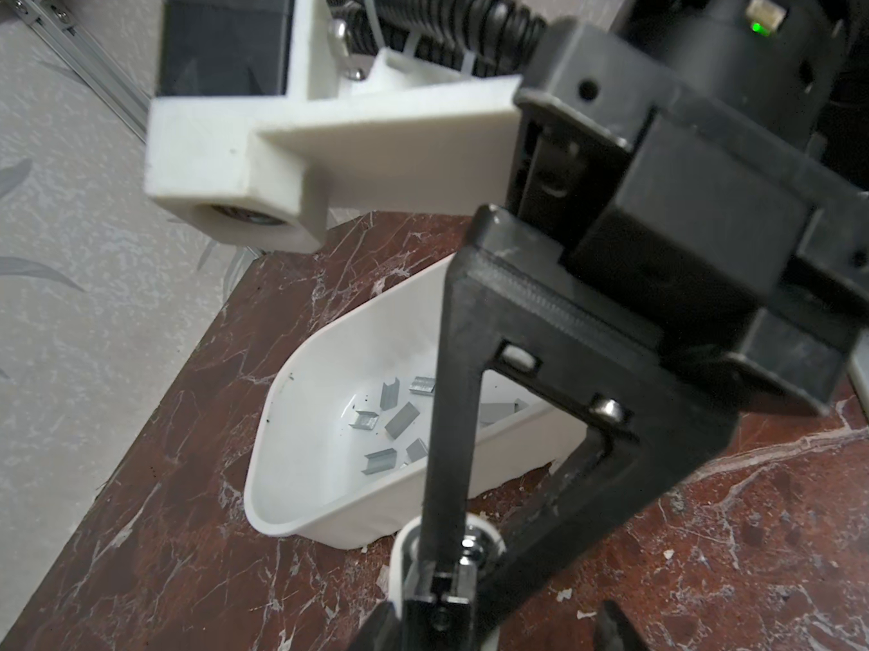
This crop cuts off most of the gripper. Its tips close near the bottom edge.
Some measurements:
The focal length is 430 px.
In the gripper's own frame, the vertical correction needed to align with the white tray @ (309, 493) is 12 cm down.
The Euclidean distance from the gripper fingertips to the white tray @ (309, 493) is 25 cm.
